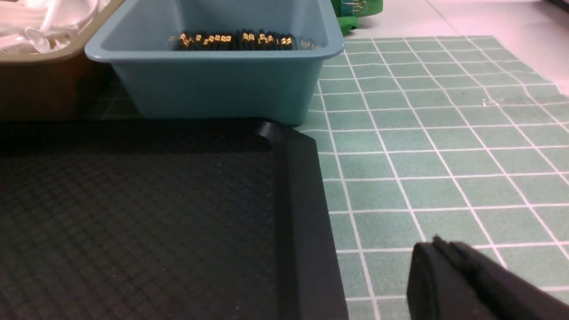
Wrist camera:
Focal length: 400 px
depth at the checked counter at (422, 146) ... 382 millimetres
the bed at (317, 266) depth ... no bed visible
